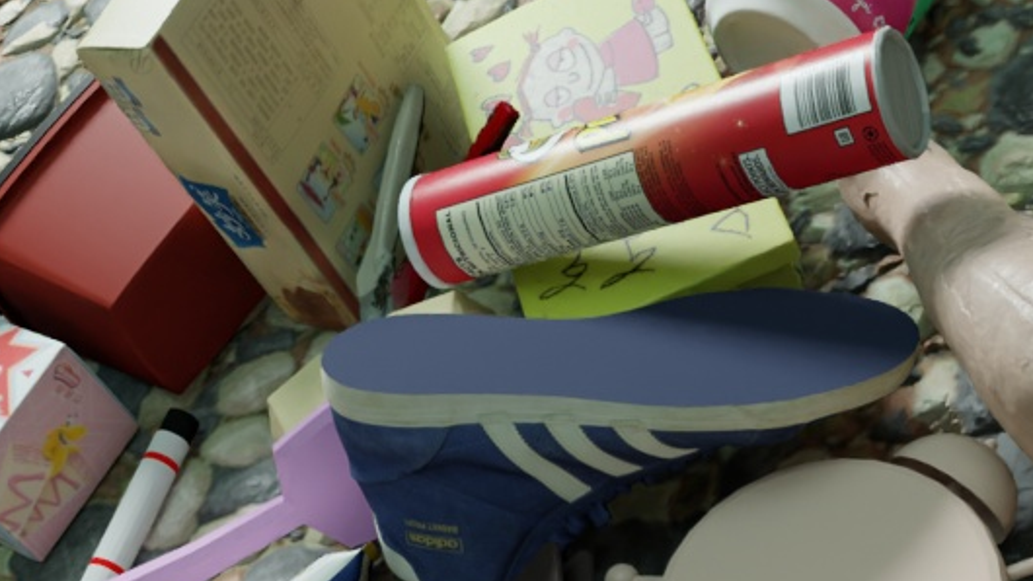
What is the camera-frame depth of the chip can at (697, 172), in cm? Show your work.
Edges: (403, 249), (925, 85)
Physical size across the line of sight: about 22.2 cm
Size in pixels = sqrt((925 - 403)^2 + (249 - 85)^2) = 547 px
Focal length: about 1790 px
Distance = focal length * physical size / size in pixels = 1790 * 22.2 / 547 = 72.6 cm
